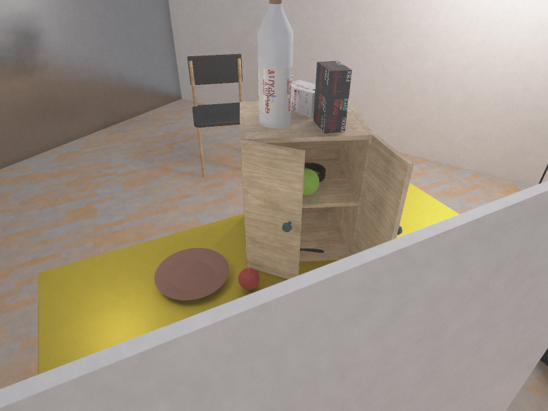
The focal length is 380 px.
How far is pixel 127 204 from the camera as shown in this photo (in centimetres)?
274.2

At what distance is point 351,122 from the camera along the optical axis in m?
1.057

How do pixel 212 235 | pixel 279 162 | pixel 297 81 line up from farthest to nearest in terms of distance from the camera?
pixel 212 235, pixel 297 81, pixel 279 162

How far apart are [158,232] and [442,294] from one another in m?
2.102

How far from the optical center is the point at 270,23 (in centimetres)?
88.8

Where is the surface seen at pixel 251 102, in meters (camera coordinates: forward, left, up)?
(1.191, 0.070, 0.326)

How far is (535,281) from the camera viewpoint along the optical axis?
0.848 metres

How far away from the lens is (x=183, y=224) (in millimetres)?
2547

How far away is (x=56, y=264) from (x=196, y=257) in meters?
1.444

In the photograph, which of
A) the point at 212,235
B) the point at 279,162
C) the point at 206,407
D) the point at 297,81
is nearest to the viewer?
the point at 206,407

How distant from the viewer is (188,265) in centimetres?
119.9

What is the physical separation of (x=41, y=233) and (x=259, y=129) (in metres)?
2.104

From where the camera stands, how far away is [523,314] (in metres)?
0.939

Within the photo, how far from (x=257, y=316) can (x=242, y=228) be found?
3.056 ft

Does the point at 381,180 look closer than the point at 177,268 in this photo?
Yes

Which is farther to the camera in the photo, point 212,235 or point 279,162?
point 212,235

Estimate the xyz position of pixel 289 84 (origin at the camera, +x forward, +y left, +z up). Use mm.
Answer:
(974, -40, 312)

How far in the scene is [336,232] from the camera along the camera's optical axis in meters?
1.325

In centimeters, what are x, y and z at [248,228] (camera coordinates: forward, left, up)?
(110.1, 7.3, -6.7)

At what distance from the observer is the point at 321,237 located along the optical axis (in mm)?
1302

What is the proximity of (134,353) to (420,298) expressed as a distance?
45.0 centimetres

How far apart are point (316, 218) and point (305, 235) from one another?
11.4 cm

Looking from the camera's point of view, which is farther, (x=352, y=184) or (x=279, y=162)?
(x=352, y=184)
